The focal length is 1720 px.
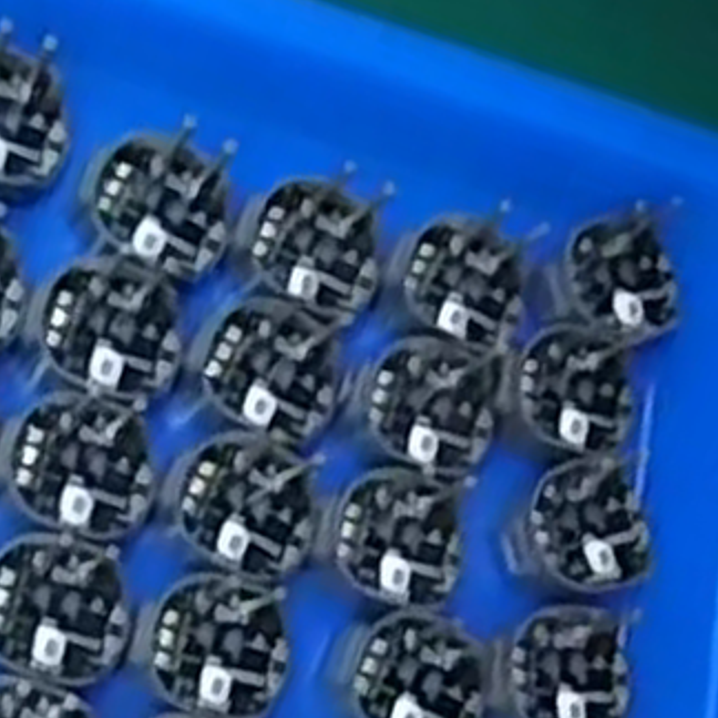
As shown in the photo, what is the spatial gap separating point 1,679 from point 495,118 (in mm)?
142

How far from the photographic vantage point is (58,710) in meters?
0.288

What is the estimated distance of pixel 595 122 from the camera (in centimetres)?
34.3

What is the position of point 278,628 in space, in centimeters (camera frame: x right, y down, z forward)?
(-1.4, 4.8, 30.6)

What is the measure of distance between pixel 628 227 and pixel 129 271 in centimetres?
10.3

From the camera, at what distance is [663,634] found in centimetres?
32.8

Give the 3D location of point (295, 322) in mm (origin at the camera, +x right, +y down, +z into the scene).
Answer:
(-12, -7, 324)

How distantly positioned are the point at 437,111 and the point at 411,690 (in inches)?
4.33

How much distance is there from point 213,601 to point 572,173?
0.365 feet

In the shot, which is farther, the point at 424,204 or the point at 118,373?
the point at 424,204

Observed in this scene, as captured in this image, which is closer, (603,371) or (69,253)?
(69,253)

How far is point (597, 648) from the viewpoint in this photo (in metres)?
0.325

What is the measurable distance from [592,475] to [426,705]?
0.189 ft

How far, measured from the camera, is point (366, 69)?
0.330 metres

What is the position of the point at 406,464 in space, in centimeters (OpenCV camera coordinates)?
(0.9, 2.0, 32.3)

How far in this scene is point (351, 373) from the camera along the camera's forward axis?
326mm

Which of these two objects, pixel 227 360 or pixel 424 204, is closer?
pixel 227 360

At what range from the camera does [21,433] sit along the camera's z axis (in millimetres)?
300

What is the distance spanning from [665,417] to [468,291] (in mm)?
46

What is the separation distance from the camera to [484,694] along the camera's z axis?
0.316m

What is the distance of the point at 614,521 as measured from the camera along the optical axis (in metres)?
0.335
